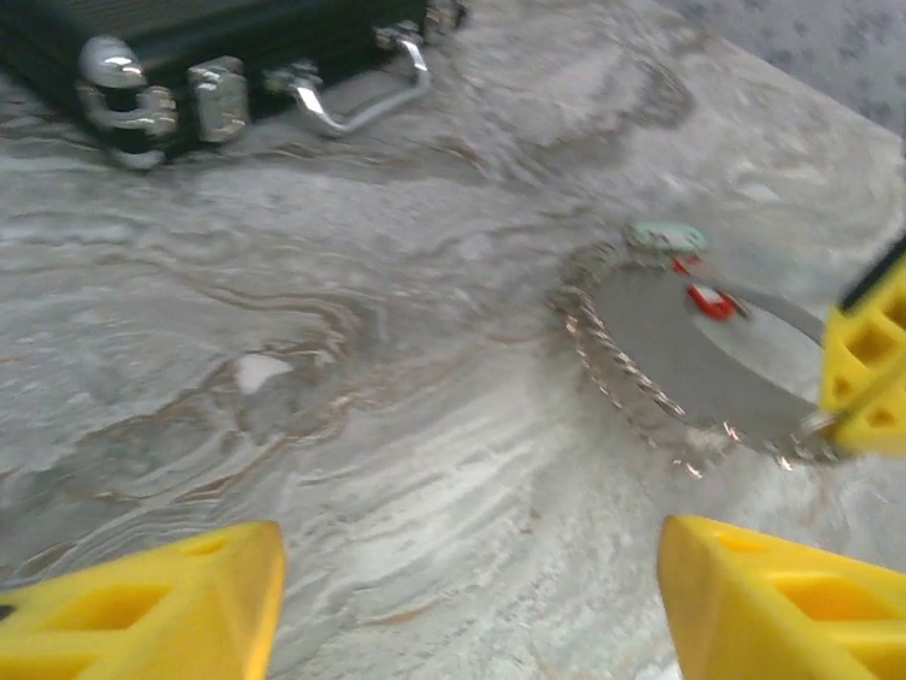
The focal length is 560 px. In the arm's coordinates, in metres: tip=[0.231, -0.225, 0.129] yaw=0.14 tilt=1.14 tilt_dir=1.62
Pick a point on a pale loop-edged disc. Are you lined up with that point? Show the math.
Pale loop-edged disc: pixel (680, 353)
Where the gripper would land if lowered straight down: (396, 665)
Error right in the image ≈ 0.135 m
Error up in the image ≈ 0.147 m
Image right, in the arm's axes = (cos(yaw), sin(yaw)) = (cos(0.14), sin(0.14)) = (0.990, 0.140)
Image up, in the arm's axes = (-sin(yaw), cos(yaw)) = (-0.140, 0.990)
Move = error right × image right + error up × image up = 0.135 × (0.990, 0.140) + 0.147 × (-0.140, 0.990) = (0.113, 0.164) m
Target = tip + move = (0.231, -0.225) + (0.113, 0.164) = (0.344, -0.061) m
Distance to move = √(0.113² + 0.164²) = 0.199 m
Lined up (within 0.02 m)? 0.199 ≥ 0.02, so no
